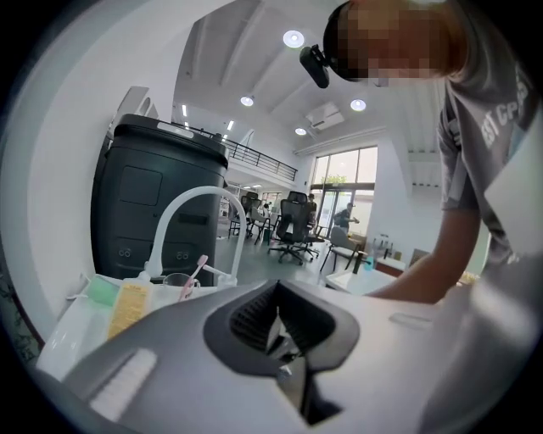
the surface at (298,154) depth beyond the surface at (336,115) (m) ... 2.67
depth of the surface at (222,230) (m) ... 3.04
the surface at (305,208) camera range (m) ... 1.98
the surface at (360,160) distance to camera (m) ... 4.46
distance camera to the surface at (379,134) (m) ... 3.47
